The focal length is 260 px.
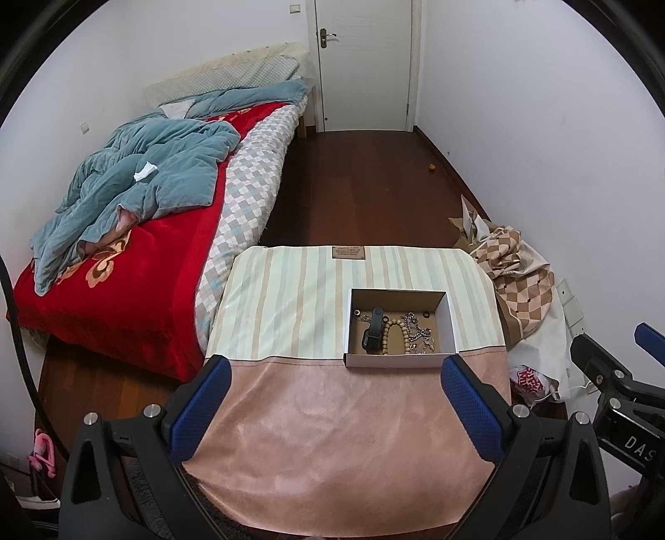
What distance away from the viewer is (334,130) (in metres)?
2.148

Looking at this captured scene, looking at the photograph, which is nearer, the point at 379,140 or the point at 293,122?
the point at 293,122

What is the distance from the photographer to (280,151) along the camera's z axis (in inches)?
39.62

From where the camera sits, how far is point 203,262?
53.1cm

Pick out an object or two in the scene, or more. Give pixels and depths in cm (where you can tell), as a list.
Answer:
- silver chain (418, 335)
- black wristband (373, 332): 41.8 cm
- open cardboard box (447, 328): 41.0 cm
- closed white door (366, 62)
- wooden bead bracelet (393, 335)

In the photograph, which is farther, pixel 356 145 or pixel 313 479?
pixel 356 145

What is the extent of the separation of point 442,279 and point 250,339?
42.5cm

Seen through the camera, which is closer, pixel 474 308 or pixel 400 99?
pixel 474 308

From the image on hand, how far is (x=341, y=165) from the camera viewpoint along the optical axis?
5.667 feet

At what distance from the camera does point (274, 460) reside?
33.3 centimetres

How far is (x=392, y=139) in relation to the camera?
2.027 m

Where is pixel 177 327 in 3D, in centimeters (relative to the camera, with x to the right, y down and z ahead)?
(-33.8, 9.7, 46.8)

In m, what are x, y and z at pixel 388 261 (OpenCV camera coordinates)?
(0.122, -0.045, 0.568)

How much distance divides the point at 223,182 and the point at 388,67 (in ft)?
6.424

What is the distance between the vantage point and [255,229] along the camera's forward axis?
26.89 inches

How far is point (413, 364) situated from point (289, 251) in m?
0.375

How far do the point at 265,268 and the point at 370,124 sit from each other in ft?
7.206

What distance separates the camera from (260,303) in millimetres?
513
